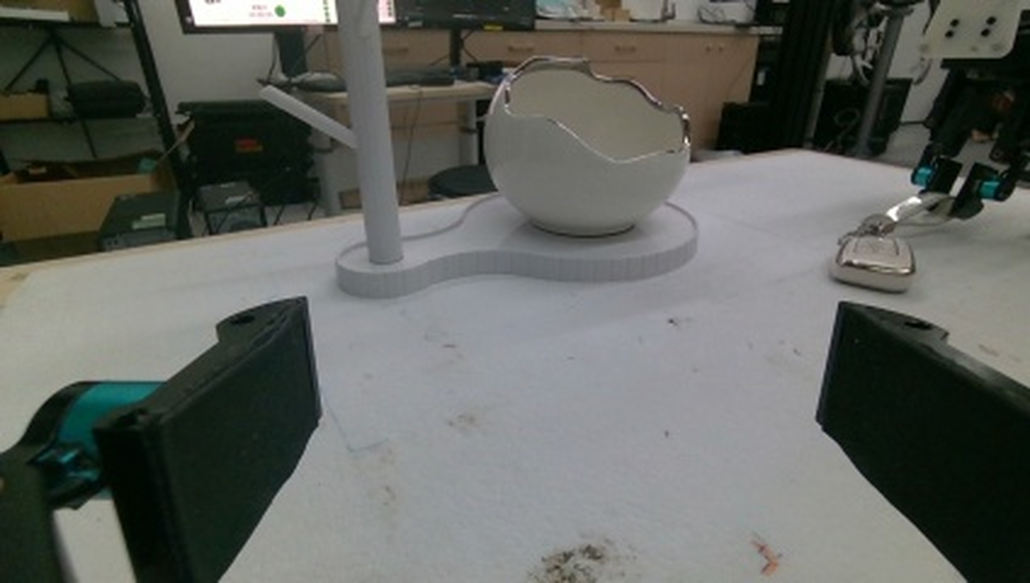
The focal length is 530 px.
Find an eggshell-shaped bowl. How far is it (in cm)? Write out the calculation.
Position in the image: (581, 163)
Endpoints: (492, 107), (668, 195)
Size in the image = √((668 - 492)² + (195 - 107)²) = 197 px
True size ≈ 12.2 cm
Depth = focal length × true size / size in the image = 530 × 12.2 / 197 = 32.8 cm
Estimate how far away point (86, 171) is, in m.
2.00
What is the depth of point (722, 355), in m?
0.24
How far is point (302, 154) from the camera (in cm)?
222.2
